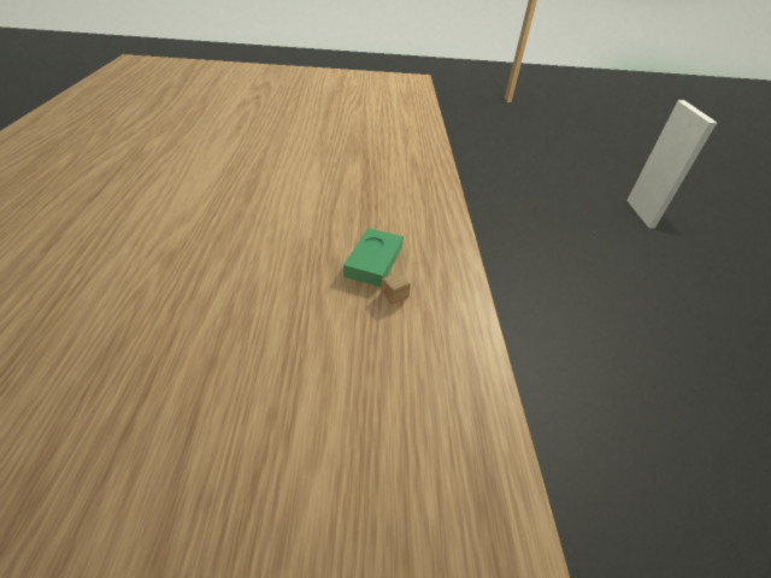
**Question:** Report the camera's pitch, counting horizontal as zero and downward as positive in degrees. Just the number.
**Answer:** 42

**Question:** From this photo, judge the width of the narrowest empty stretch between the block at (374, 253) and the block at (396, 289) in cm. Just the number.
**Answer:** 1

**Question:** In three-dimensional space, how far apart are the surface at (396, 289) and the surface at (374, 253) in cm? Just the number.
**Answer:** 8

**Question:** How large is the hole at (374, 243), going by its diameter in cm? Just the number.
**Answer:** 3

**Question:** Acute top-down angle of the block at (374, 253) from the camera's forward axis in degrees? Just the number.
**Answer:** 15

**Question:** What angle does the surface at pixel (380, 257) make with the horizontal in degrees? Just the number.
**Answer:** 0

